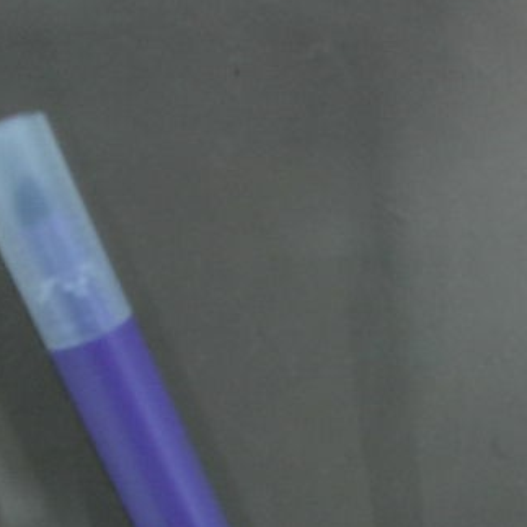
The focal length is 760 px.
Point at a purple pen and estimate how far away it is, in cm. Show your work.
Location: (10, 160)
Edges: (104, 462), (181, 427)
Apparent span = sqrt((181 - 104)^2 + (462 - 427)^2) = 85 px
True span ≈ 1.5 cm
Distance = focal length * true span / apparent span = 760 * 1.5 / 85 = 13.4 cm
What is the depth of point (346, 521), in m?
0.150
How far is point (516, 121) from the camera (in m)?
0.139
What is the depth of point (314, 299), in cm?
13.9
